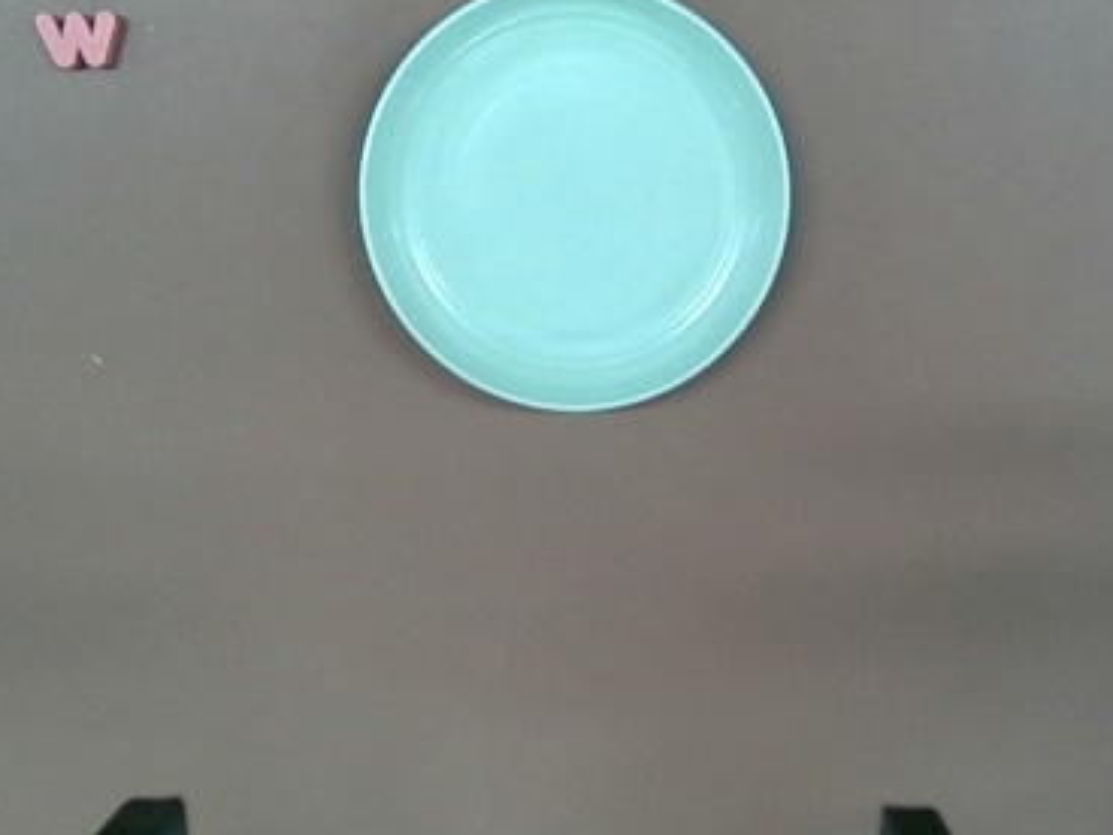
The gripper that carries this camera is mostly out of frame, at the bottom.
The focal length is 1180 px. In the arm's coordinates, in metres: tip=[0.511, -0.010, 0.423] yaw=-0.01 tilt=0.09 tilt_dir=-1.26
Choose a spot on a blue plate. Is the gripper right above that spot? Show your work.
Blue plate: at (576, 161)
Going straight down, the gripper lands at: (566, 362)
Error right in the picture ≈ 0.006 m
Error up in the picture ≈ 0.095 m
Picture right, in the arm's axes = (cos(yaw), sin(yaw)) = (cos(-0.01), sin(-0.01)) = (1.000, -0.010)
Picture up, in the arm's axes = (-sin(yaw), cos(yaw)) = (0.010, 1.000)
Move = error right * picture right + error up * picture up = 0.006 * (1.000, -0.010) + 0.095 * (0.010, 1.000) = (0.007, 0.095) m
New position = tip + move = (0.511, -0.010) + (0.007, 0.095) = (0.518, 0.085) m
Length of the move = sqrt(0.007^2 + 0.095^2) = 0.095 m
Lined up (within 0.02 m)? 0.095 >= 0.02, so no
